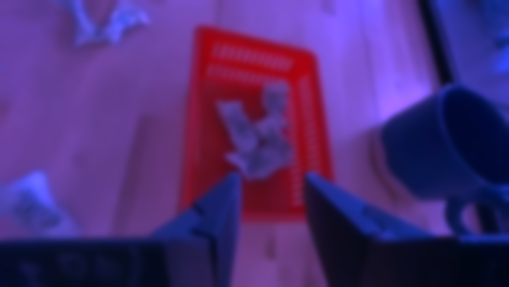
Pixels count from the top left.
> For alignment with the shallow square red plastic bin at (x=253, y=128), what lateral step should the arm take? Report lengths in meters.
left 0.011 m
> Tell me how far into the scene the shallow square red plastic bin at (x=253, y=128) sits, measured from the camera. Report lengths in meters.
about 0.241 m
